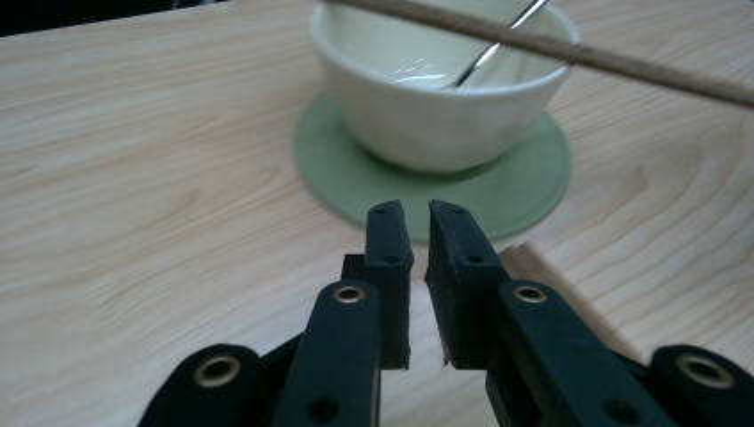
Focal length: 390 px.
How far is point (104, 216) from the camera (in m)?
0.185
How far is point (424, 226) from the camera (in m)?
0.185
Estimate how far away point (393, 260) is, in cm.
6.8
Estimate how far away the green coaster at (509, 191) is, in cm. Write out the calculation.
True size ~ 14.9 cm
Edge pixels: (297, 161), (566, 185)
Apparent size = sqrt((566 - 297)**2 + (185 - 161)**2) = 270 px
Distance from the camera = focal length * true size / apparent size = 390 * 14.9 / 270 = 21.5 cm
